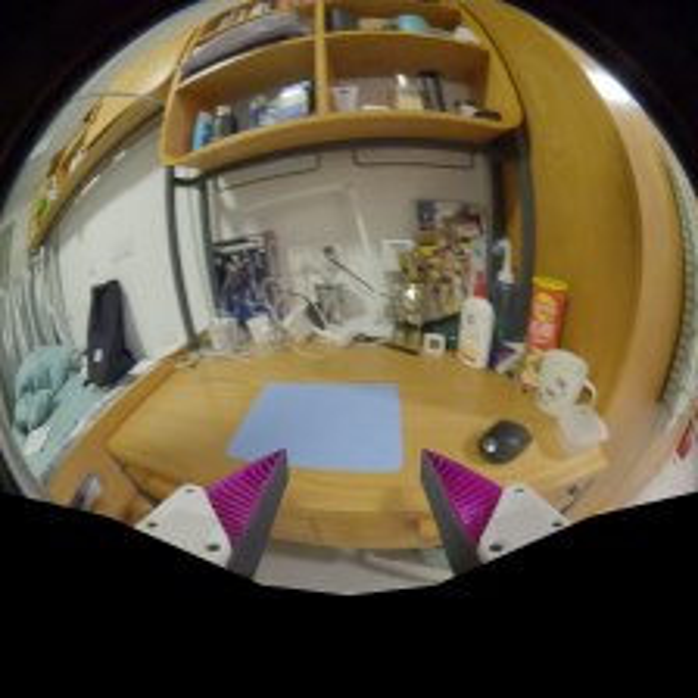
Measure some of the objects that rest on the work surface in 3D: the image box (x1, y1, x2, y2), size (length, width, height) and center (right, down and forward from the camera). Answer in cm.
- black computer mouse: [477, 421, 533, 464], [7.3, 4.9, 4.0], [20.9, 13.2, 30.8] cm

